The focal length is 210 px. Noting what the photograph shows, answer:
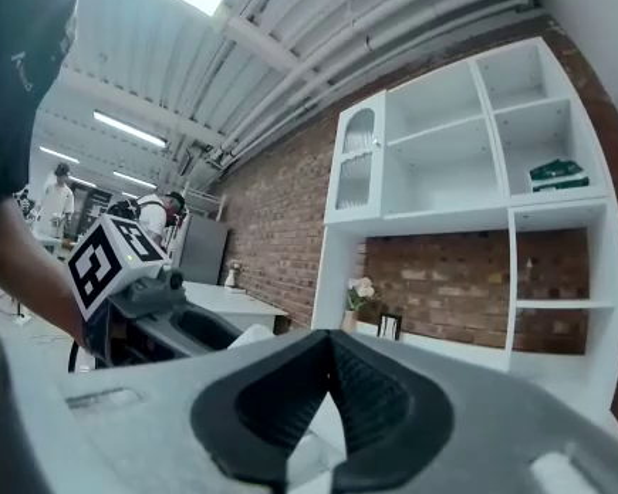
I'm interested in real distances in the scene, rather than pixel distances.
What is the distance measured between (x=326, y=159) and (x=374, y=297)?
47.77 inches

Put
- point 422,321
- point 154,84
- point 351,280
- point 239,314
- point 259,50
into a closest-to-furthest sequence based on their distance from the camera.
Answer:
point 422,321 → point 351,280 → point 239,314 → point 259,50 → point 154,84

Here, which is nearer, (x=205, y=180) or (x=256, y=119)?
(x=256, y=119)

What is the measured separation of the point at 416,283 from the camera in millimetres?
934

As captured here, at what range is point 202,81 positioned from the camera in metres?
2.157

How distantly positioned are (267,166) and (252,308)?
177.2 cm

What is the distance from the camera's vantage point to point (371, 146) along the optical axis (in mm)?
857

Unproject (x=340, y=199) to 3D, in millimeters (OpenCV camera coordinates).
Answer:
(144, -220, 968)

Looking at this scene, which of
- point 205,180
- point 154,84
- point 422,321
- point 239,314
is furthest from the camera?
point 205,180

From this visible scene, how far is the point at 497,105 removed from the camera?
647 mm

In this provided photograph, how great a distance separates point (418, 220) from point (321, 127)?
1.588m

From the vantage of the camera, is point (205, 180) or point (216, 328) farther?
point (205, 180)

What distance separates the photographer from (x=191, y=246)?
2553mm

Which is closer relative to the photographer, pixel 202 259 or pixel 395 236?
pixel 395 236

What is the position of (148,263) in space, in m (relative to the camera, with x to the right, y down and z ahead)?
(-0.167, 0.021, 0.201)

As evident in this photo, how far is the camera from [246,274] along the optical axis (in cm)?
230.7

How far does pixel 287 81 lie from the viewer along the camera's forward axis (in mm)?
1586

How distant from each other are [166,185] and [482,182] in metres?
6.389

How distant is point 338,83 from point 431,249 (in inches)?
61.89

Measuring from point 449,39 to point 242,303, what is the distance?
2557mm

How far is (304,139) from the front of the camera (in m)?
2.043

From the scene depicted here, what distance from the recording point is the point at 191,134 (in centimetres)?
313.4

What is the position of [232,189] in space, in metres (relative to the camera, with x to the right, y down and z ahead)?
(-1.280, -0.925, 3.387)
